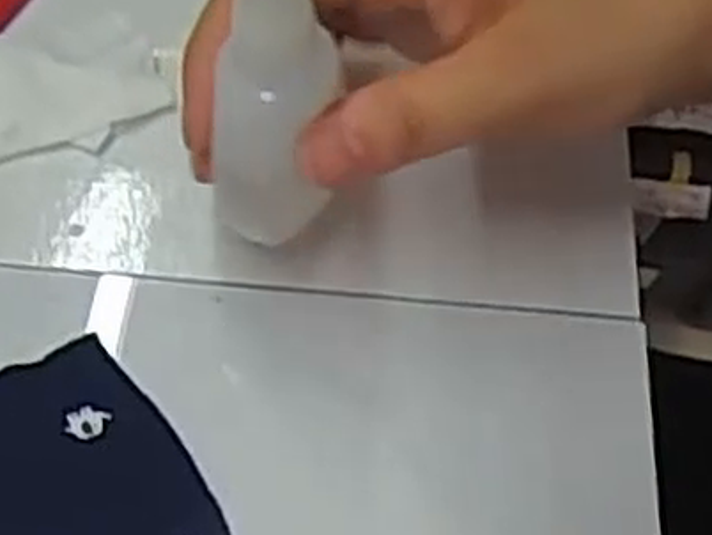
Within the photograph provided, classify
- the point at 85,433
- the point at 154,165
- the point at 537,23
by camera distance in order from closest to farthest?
the point at 537,23 < the point at 85,433 < the point at 154,165

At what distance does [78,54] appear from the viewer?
0.335 metres

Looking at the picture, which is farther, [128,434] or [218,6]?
[128,434]

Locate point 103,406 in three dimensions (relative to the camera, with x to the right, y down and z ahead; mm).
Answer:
(-57, 32, 295)

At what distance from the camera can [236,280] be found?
0.315m

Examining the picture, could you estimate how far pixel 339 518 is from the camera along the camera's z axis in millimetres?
288

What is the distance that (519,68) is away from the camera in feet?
0.867

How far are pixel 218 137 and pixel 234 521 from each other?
84 mm

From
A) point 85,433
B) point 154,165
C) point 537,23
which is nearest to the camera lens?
point 537,23

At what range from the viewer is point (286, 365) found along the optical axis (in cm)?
30.5

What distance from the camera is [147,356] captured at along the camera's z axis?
0.992 feet

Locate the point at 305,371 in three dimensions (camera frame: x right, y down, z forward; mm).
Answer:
(-12, 24, 304)

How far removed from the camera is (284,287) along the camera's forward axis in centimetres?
31.5

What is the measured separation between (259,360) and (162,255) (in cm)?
3.7

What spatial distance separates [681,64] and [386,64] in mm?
83

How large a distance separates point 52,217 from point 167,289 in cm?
3.4

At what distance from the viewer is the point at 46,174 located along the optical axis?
32.1 centimetres

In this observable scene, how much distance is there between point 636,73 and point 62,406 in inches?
5.70

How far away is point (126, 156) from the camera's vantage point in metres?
0.327

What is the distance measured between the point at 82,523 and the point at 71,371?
0.118 ft

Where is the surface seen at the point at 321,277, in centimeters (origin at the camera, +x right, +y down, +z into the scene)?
(-0.8, 0.2, 31.4)

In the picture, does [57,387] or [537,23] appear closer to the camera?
[537,23]
